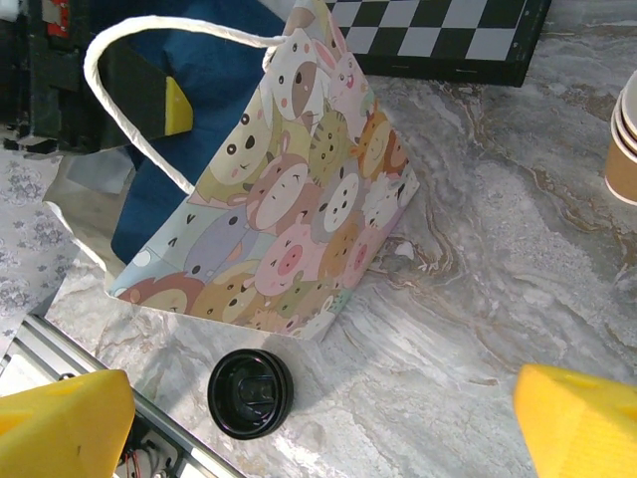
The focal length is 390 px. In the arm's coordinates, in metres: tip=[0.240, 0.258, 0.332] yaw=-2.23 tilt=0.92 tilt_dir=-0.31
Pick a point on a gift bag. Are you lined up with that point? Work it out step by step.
Gift bag: at (299, 219)
Spot straight below the gripper: (464, 395)
Offset right in the image ~ -0.074 m
Offset up in the image ~ 0.115 m
Image right, in the arm's axes = (cos(yaw), sin(yaw)) = (cos(-2.23), sin(-2.23)) = (-0.612, -0.790)
Image up, in the arm's axes = (-sin(yaw), cos(yaw)) = (0.790, -0.612)
Move = offset right * image right + offset up * image up = -0.074 * (-0.612, -0.790) + 0.115 * (0.790, -0.612) = (0.136, -0.012) m
Target = tip + move = (0.240, 0.258) + (0.136, -0.012) = (0.376, 0.246) m
Distance to move = sqrt(0.136**2 + (-0.012)**2) = 0.137 m
Lined up (within 0.02 m)? 0.137 >= 0.02, so no
